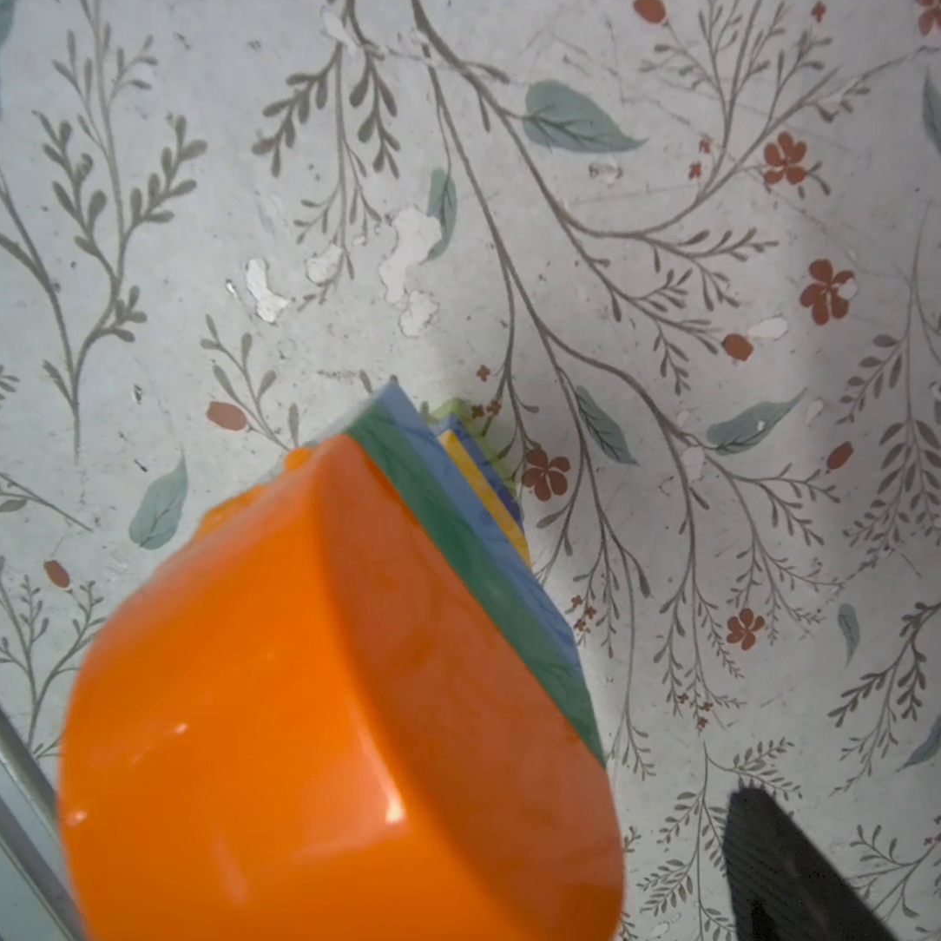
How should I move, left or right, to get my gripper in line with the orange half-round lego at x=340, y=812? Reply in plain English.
For alignment with the orange half-round lego at x=340, y=812, the direction of travel is left.

